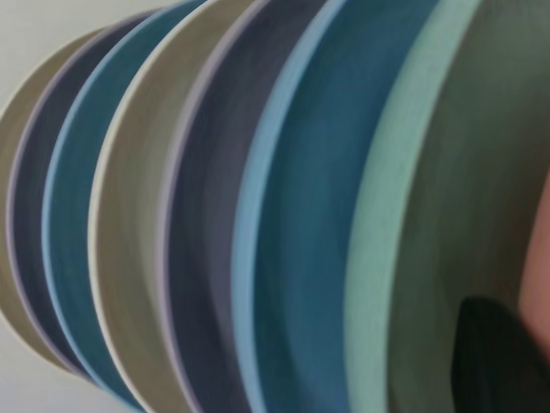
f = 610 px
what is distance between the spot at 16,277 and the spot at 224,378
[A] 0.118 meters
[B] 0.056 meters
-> A
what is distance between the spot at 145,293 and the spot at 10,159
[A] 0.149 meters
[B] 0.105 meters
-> B
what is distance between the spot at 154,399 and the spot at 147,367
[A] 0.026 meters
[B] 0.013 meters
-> B
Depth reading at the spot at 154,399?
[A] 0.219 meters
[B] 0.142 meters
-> A
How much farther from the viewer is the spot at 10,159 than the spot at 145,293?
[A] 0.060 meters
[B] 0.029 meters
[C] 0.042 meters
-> A
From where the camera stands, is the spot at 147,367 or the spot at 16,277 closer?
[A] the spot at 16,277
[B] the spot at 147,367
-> B
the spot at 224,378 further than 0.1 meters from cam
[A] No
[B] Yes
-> B
